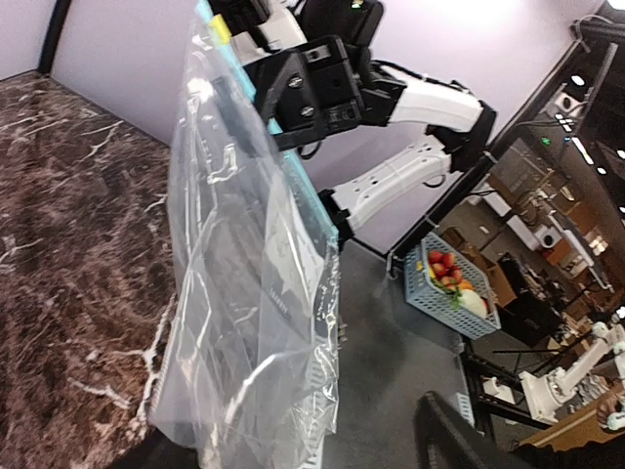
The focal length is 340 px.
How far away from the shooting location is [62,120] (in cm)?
49.9

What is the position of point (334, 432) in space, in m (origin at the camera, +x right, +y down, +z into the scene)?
(0.040, 0.260, 0.391)

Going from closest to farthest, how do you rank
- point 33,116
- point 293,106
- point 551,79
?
point 293,106, point 33,116, point 551,79

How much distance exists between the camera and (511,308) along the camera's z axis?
2858 millimetres

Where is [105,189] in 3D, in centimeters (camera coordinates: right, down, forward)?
(-31.4, -7.4, 46.5)

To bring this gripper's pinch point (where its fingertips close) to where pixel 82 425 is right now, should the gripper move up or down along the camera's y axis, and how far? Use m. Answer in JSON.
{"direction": "down", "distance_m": 0.129}

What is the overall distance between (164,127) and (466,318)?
0.832 meters

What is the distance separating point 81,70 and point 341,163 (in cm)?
67.0

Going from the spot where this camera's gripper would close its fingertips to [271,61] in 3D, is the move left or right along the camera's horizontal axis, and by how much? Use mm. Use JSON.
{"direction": "left", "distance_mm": 22}

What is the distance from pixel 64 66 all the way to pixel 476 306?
1.164m

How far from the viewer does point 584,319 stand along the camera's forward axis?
3.294 metres

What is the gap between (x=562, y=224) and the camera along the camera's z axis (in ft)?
1.423

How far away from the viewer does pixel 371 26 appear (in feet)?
0.873

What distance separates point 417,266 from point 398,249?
0.224 feet

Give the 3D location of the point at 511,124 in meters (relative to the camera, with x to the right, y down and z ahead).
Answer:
(0.440, -0.235, 0.591)

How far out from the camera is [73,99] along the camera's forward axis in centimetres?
55.8

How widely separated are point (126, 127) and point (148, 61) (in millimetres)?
157

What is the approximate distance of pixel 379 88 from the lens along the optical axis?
31.9 cm

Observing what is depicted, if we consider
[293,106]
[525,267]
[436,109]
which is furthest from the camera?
[525,267]

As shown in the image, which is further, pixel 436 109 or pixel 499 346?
pixel 499 346

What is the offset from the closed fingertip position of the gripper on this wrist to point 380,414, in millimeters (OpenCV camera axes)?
(115, 221, 365)

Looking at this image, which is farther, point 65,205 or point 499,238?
point 499,238

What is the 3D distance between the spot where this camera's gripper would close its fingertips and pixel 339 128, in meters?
0.185

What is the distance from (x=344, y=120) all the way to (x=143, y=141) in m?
0.531

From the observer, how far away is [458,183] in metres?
0.688

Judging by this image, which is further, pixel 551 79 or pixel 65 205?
pixel 551 79

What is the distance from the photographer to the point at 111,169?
0.500 m
